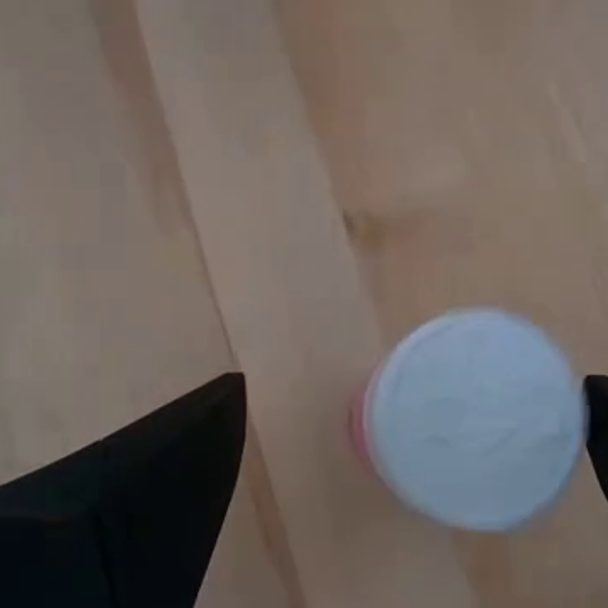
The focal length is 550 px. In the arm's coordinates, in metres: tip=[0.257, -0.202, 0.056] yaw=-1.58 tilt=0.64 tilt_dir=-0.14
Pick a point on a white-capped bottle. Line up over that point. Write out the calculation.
White-capped bottle: pixel (473, 419)
Where the gripper would land: (424, 404)
Offset right in the image ≈ 0.008 m
Offset up in the image ≈ -0.004 m
Image right, in the arm's axes = (cos(yaw), sin(yaw)) = (cos(-1.58), sin(-1.58)) = (-0.009, -1.000)
Image up, in the arm's axes = (-sin(yaw), cos(yaw)) = (1.000, -0.009)
Move = offset right × image right + offset up × image up = 0.008 × (-0.009, -1.000) + (-0.004) × (1.000, -0.009) = (-0.004, -0.008) m
New position = tip + move = (0.257, -0.202) + (-0.004, -0.008) = (0.253, -0.210) m
Length of the move = √((-0.004)² + (-0.008)²) = 0.009 m
Already lined up (within 0.02 m)? 0.009 < 0.02, so yes
